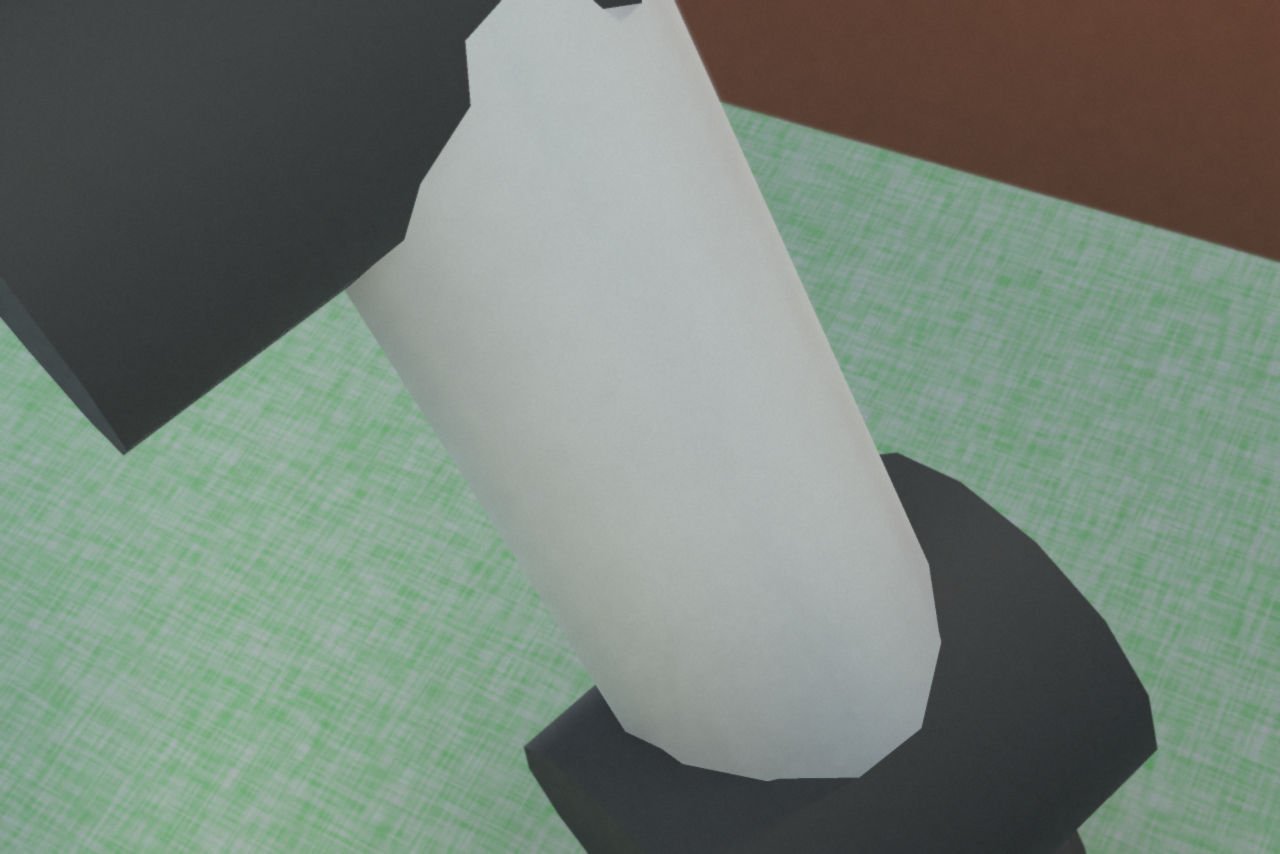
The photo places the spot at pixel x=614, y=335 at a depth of 27.4 cm.
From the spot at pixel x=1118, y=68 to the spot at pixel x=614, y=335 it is 77.3 cm.
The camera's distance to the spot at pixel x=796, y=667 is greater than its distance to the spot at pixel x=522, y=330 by 4.6 cm.
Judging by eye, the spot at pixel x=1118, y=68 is 97.7 cm from the camera.
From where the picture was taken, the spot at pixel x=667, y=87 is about 27.0 cm away.
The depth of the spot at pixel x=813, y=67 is 110.2 cm.
